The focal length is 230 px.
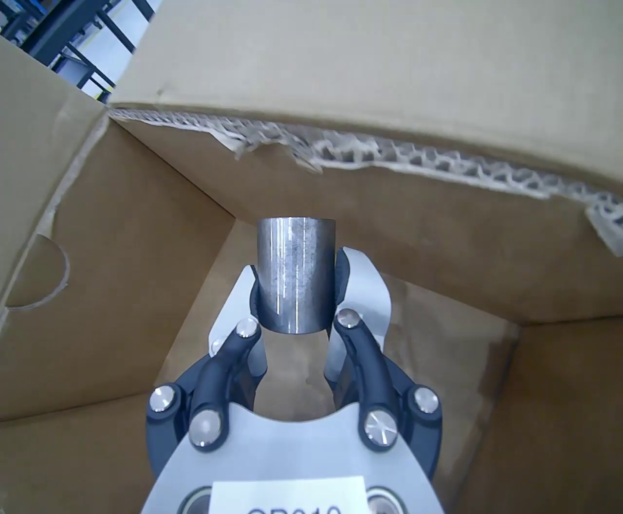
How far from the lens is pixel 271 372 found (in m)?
0.22

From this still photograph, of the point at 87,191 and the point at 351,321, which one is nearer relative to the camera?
the point at 351,321

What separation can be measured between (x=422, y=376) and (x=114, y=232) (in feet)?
0.89

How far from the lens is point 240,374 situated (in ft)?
0.26

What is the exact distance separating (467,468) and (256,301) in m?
0.20

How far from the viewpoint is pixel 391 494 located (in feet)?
0.17

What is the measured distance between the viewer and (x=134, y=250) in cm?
20.1

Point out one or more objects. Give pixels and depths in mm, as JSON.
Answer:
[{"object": "short metal cylinder", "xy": [297, 253], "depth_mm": 101}]

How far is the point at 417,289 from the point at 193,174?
21.6 cm

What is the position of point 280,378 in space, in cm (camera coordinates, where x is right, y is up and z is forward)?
(-2.2, -10.9, 21.7)

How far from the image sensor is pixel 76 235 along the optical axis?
164 millimetres

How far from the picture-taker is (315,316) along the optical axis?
104mm

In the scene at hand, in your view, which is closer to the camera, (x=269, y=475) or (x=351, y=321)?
(x=269, y=475)

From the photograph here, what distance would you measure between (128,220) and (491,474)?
1.044ft

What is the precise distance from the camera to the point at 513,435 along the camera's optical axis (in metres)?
0.14

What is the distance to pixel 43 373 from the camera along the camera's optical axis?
158 millimetres

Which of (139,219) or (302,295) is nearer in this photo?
(302,295)

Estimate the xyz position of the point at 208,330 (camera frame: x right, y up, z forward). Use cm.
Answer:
(-10.2, -7.6, 25.3)
